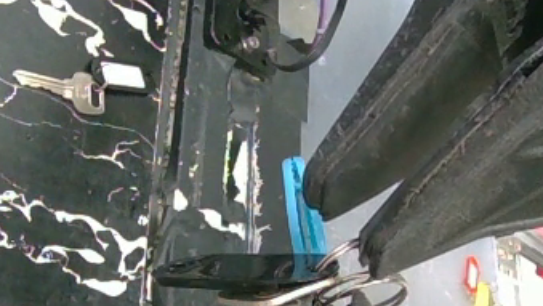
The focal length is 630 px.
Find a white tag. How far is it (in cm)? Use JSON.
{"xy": [127, 76], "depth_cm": 38.6}
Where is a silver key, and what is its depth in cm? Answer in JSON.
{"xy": [77, 88], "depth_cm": 35.5}
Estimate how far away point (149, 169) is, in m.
0.387
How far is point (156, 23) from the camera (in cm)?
41.9
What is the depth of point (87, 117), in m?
0.359
